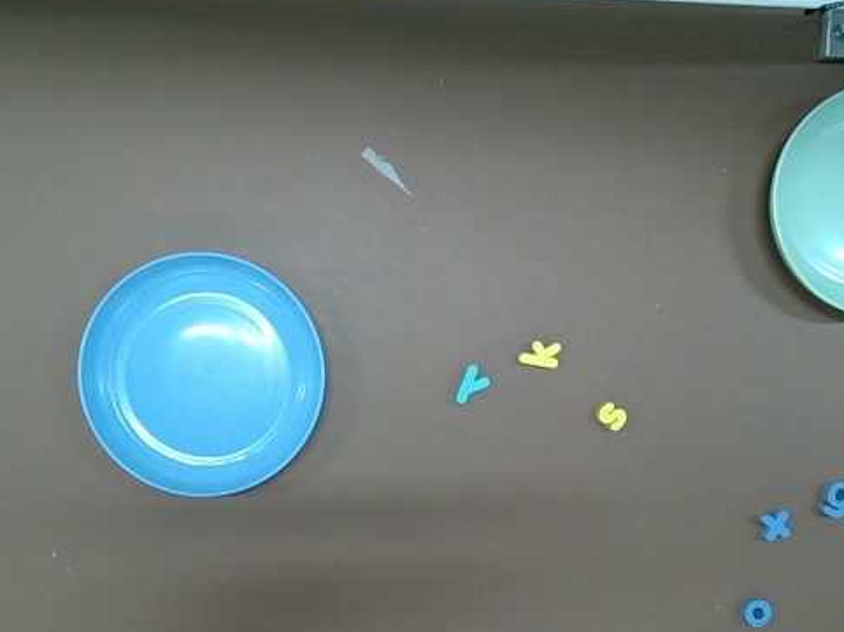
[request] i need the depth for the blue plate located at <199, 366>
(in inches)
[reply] Approximately 22.3 in.
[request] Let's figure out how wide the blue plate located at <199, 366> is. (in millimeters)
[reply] Approximately 197 mm.
